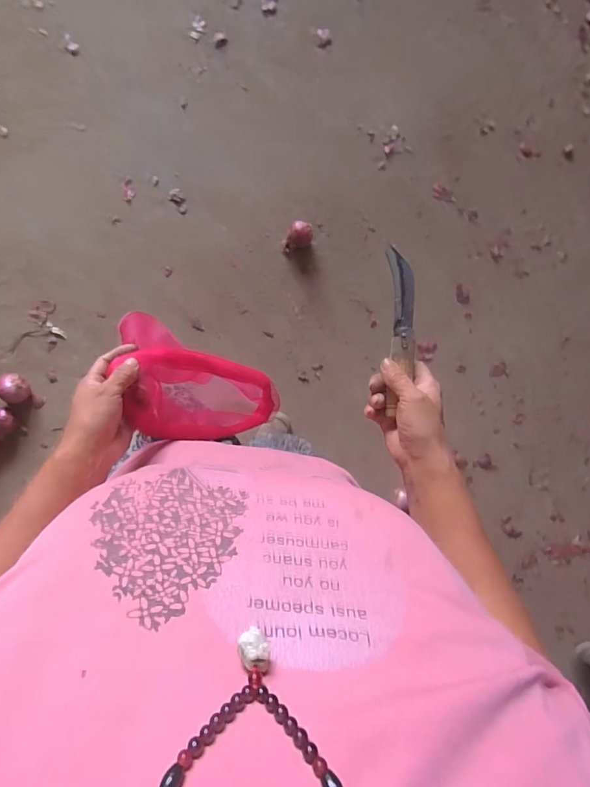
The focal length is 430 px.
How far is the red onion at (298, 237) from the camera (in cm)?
135.9
